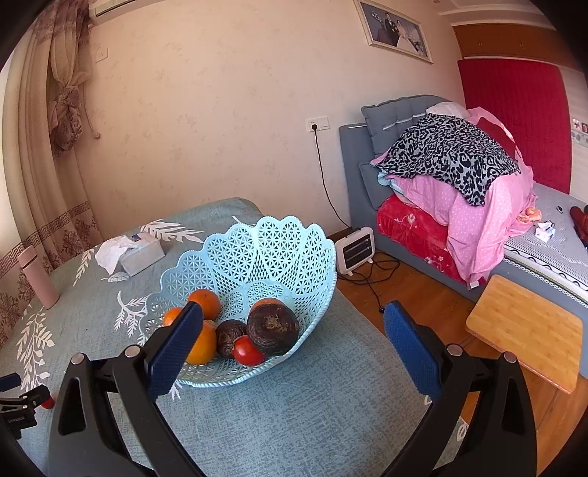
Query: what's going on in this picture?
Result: a two-fingered gripper is reaching over a cloth-covered table with a bowl of produce on it, in a room with a bed piled with bedding.
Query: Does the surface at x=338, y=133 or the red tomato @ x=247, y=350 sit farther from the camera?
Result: The surface at x=338, y=133
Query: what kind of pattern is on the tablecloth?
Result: it has white leafy sprigs printed on it.
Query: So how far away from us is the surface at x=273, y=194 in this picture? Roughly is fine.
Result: Roughly 1.44 m
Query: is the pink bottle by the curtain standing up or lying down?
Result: it's standing up, though it looks tilted in the photo.
